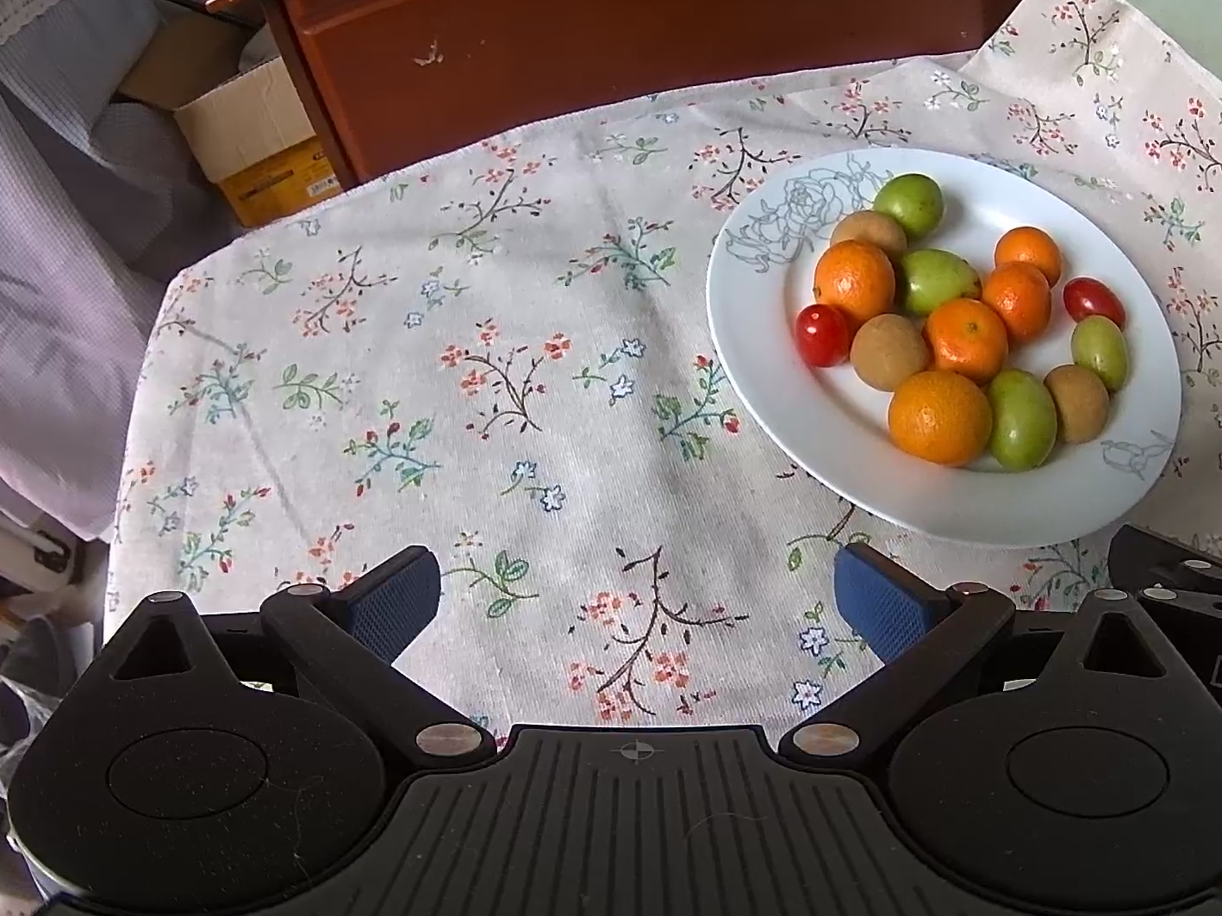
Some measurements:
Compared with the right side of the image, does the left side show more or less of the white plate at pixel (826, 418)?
less
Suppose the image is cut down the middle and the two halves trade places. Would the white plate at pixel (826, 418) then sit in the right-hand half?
no
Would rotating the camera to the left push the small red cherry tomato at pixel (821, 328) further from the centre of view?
yes
